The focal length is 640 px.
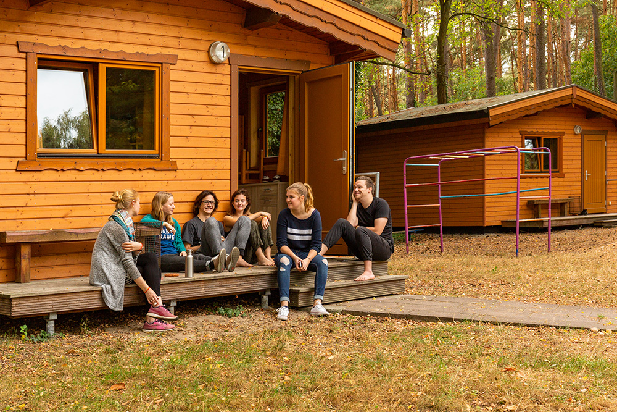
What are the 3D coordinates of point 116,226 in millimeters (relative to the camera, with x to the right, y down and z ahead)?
(-1617, 172, 5426)

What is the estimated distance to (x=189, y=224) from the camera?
22.7 feet

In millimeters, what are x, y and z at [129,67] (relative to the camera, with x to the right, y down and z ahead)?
(-1920, -1487, 6883)

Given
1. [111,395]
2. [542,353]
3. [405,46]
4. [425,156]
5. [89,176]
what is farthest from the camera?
[405,46]

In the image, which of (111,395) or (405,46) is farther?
(405,46)

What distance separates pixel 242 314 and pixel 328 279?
120cm

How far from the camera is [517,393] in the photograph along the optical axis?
12.4 ft

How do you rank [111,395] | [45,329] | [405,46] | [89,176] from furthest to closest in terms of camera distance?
[405,46] → [89,176] → [45,329] → [111,395]

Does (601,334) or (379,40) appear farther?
(379,40)

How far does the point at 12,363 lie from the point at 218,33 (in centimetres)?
440

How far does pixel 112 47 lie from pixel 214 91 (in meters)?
1.23

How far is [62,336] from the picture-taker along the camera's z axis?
530cm

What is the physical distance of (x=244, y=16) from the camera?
25.1 ft

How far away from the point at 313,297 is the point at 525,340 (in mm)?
2235

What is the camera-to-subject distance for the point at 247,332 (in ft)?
18.4

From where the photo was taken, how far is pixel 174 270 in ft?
21.0

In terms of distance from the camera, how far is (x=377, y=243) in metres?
7.28

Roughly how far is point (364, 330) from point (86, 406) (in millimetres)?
2674

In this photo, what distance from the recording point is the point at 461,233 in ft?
52.5

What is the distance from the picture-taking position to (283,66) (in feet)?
26.2

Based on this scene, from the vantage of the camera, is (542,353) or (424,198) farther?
(424,198)

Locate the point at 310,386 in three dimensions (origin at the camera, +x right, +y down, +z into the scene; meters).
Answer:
(0.01, 1.11, 3.96)

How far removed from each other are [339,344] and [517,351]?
53.2 inches
